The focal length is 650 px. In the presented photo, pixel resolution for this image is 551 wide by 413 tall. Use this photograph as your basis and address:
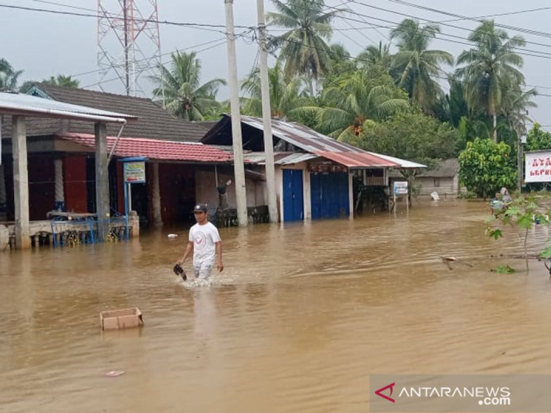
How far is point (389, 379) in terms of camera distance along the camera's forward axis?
5300 mm

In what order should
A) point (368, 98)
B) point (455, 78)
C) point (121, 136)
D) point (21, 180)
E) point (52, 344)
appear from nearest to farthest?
point (52, 344) < point (21, 180) < point (121, 136) < point (368, 98) < point (455, 78)

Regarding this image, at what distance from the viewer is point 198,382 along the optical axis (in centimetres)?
543

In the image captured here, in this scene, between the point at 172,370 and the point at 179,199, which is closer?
the point at 172,370

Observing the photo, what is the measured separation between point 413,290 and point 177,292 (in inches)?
141

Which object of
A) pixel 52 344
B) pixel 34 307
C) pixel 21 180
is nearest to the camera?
pixel 52 344

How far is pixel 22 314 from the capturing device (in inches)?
344

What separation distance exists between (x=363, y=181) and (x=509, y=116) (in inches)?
1322

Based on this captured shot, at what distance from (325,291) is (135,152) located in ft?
44.0

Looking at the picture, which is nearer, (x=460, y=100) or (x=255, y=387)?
(x=255, y=387)

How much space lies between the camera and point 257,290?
10094 mm

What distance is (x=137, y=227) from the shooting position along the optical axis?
66.1ft

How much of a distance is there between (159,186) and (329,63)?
2817 centimetres

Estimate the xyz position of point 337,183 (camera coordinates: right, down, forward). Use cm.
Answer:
(287, -107, 3009)

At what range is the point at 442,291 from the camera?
9343mm

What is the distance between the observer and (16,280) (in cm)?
1193

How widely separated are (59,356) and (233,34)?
18.3 meters

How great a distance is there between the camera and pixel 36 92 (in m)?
24.5

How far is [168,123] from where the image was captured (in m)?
28.8

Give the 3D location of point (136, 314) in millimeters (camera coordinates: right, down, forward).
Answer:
(-1650, 1274, 7676)

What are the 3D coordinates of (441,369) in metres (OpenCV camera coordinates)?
(1.40, 1.38, 5.50)

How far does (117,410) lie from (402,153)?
36408 mm

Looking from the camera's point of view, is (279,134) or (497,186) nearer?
(279,134)
